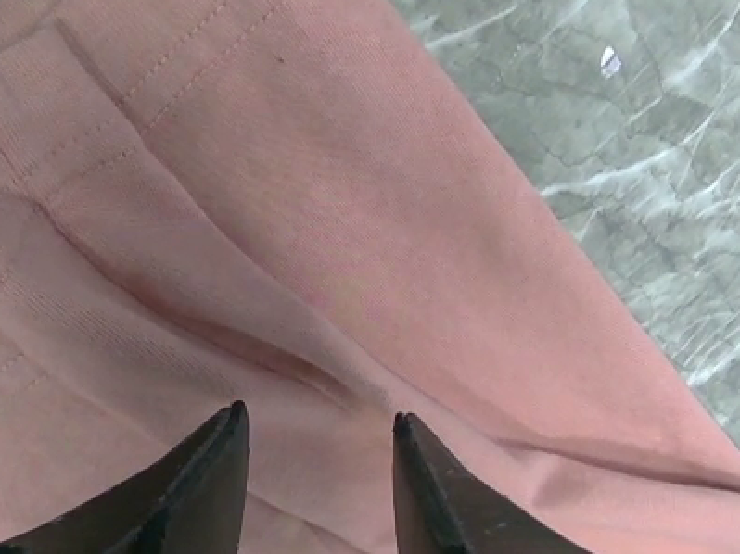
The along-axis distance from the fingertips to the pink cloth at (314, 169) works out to 2.2 inches.
